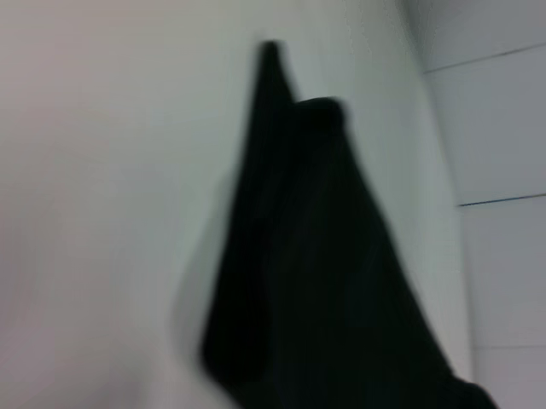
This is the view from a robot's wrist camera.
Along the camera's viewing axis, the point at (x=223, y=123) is 10.4 inches out.
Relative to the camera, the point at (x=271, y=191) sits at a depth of 11.8 inches.
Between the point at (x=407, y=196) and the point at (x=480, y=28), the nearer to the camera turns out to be the point at (x=407, y=196).
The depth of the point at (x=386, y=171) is 24.1 inches.
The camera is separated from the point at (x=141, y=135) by 8.0 inches.
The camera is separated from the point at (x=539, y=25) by 35.2 inches.
